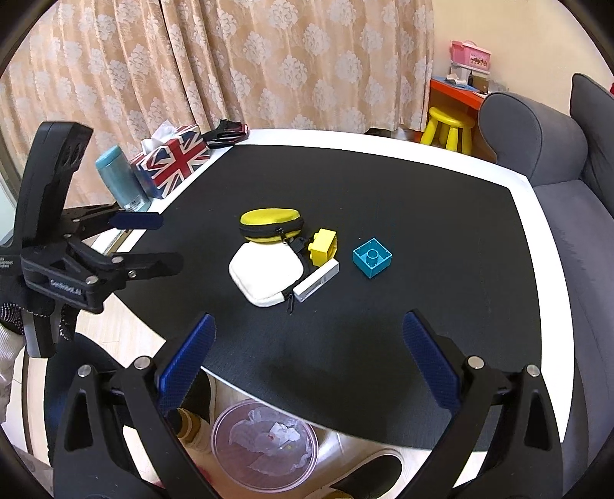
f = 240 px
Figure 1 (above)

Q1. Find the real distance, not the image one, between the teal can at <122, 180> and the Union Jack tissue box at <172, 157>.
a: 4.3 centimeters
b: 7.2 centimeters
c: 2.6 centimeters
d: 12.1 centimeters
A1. d

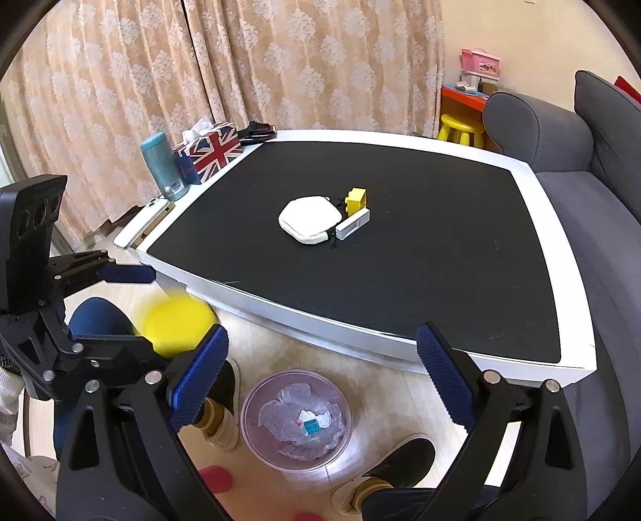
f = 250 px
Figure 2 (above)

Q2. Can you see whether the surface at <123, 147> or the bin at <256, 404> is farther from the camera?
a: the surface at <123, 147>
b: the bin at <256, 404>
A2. a

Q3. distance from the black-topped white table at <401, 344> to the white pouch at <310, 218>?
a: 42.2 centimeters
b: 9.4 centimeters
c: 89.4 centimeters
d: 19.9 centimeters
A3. d

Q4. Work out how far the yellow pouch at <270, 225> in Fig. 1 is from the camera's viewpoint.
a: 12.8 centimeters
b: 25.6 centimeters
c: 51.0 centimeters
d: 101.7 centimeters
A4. b

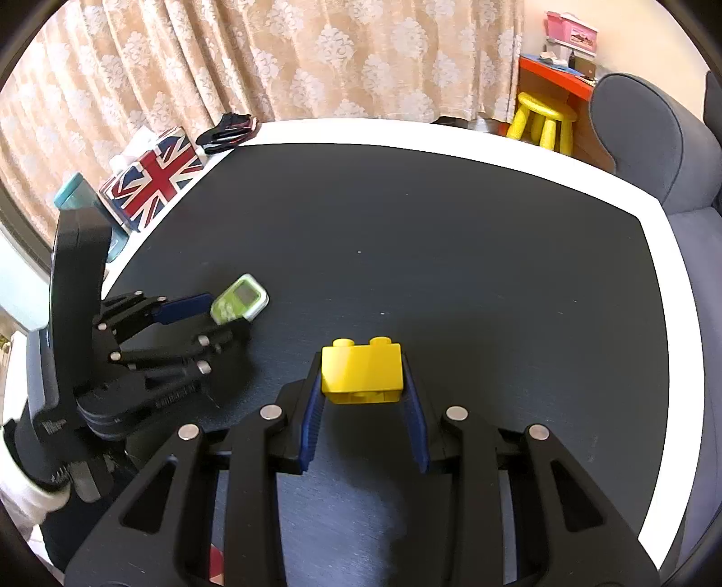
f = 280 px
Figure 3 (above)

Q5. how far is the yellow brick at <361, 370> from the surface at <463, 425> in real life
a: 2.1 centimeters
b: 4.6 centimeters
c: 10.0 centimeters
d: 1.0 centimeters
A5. b

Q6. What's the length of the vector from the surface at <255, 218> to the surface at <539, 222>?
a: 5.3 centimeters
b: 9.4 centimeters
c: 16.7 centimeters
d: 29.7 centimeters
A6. d

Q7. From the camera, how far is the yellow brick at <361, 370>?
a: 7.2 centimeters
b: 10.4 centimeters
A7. b

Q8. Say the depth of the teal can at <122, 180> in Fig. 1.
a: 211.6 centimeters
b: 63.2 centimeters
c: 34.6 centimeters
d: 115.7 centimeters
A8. c

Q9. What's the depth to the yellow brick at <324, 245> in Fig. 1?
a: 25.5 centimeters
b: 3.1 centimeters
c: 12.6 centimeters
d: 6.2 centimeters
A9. a

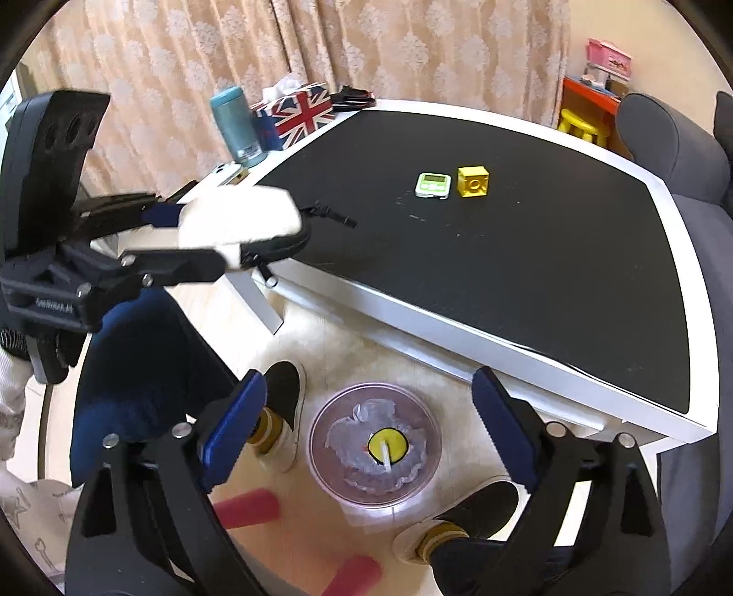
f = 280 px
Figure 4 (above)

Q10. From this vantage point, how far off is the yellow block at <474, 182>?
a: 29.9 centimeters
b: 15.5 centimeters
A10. a

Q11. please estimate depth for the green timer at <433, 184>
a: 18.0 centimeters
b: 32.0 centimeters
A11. b

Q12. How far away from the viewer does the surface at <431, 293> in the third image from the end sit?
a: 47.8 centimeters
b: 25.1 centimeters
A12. b

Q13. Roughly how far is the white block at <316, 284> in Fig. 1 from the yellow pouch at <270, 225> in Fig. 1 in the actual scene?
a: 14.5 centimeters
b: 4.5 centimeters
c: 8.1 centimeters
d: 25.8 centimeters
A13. c

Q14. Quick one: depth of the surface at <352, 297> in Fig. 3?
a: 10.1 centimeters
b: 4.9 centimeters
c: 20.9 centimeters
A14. c

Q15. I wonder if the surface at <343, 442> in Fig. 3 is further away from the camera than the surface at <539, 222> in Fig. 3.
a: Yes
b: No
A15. b

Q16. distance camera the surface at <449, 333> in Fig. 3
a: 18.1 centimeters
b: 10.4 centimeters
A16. a

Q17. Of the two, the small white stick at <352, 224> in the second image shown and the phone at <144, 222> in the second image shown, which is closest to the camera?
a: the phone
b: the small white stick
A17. b

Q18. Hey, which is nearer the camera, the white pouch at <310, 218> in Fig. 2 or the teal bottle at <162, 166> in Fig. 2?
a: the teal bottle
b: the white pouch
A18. b

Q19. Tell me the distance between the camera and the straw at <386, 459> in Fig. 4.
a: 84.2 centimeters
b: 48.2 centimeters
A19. b

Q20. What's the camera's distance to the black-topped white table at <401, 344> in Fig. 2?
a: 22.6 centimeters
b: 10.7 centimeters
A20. a

